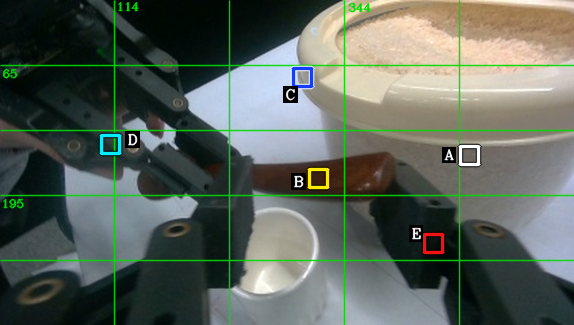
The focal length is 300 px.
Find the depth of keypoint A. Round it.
That's 15 centimetres.
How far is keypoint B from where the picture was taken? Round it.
Roughly 10 centimetres.
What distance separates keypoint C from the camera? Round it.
I'd say 19 centimetres.
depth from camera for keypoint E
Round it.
Around 8 centimetres.
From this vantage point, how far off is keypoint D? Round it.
It's about 13 centimetres away.
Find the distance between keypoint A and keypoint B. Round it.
10 centimetres
